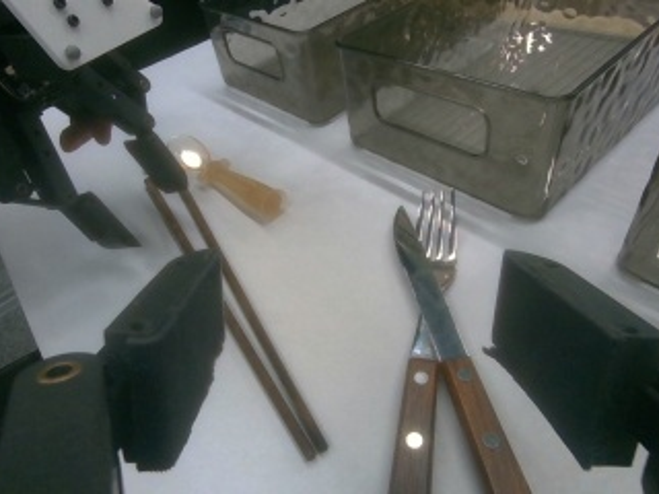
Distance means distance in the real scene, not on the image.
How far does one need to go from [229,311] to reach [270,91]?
223 mm

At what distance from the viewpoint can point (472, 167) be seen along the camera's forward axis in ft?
0.854

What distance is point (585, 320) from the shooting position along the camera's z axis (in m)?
0.075

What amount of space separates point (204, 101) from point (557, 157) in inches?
12.71

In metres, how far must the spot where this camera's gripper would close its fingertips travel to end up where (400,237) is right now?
0.146

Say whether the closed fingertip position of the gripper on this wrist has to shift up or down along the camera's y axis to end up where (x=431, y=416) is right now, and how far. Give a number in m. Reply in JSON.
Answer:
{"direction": "down", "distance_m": 0.060}

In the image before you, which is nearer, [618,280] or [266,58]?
[618,280]

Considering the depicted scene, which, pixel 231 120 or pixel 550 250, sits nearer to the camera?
pixel 550 250

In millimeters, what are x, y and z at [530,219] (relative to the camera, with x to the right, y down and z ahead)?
(114, -16, 257)

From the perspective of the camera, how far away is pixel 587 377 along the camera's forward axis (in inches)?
2.96

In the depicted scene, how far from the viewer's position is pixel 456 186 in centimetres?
28.1

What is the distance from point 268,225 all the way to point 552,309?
0.221 metres

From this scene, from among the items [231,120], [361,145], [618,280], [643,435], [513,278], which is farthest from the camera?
[231,120]

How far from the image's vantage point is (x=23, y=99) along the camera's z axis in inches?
8.14

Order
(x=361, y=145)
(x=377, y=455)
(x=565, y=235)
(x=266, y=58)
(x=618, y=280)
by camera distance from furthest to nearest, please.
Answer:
1. (x=266, y=58)
2. (x=361, y=145)
3. (x=565, y=235)
4. (x=618, y=280)
5. (x=377, y=455)

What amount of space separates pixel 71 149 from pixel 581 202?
0.320 m

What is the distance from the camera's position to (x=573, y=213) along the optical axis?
0.840 ft

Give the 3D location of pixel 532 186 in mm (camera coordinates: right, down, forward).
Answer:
(107, -32, 239)

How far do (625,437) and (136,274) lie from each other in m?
0.261

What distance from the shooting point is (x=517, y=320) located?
0.309 ft

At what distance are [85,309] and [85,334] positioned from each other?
2.0 centimetres

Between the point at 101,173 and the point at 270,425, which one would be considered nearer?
the point at 270,425

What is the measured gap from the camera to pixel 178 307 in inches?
2.86

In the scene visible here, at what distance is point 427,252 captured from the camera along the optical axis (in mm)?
249

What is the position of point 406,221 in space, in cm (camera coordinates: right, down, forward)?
(4.5, -1.5, 26.4)

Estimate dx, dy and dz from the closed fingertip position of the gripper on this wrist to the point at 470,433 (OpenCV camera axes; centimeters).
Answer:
(4.7, 6.4, 5.7)

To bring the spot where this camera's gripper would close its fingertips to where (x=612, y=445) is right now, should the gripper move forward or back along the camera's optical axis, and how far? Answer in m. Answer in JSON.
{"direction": "back", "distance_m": 0.038}
